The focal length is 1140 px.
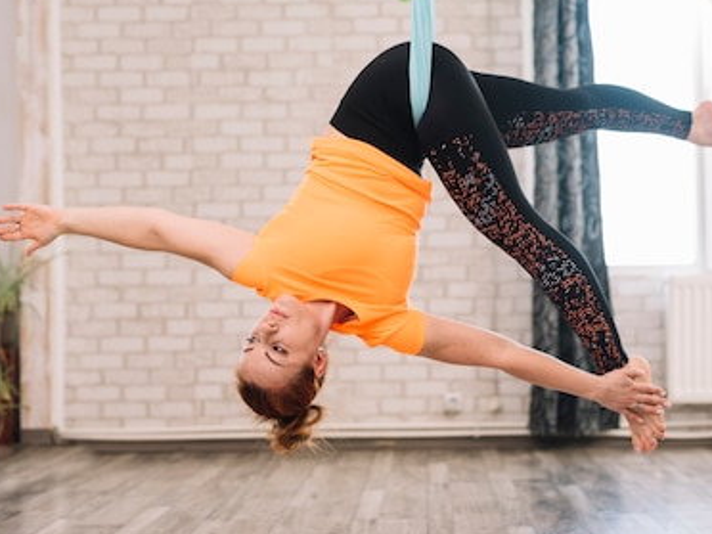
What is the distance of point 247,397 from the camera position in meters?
2.90

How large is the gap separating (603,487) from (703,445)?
146 cm

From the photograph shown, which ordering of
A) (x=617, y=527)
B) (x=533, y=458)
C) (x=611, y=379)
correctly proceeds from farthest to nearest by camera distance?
1. (x=533, y=458)
2. (x=617, y=527)
3. (x=611, y=379)

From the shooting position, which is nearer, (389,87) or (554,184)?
(389,87)

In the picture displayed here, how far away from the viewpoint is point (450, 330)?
9.49ft

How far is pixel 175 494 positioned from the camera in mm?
4740

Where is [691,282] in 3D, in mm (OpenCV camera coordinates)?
(1748, 80, 5900)

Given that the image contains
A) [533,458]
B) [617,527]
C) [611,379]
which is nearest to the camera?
[611,379]

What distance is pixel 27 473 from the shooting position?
17.2ft

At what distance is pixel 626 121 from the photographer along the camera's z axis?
319cm

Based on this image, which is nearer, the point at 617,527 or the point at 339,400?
the point at 617,527

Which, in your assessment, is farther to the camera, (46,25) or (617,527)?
(46,25)

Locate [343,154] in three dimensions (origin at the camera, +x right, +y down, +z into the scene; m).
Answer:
(-0.03, -0.29, 2.91)

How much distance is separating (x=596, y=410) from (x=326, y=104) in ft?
7.04

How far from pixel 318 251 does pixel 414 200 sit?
1.04 ft

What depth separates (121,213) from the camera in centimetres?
292

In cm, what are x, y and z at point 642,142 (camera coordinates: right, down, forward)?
(155, -67, 615)

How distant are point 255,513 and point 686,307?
2742mm

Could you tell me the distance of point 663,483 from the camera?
15.8 ft

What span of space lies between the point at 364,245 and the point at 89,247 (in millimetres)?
3746

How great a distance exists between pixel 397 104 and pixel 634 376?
90cm

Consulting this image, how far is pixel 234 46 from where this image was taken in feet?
20.2

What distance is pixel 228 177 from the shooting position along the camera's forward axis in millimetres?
6138
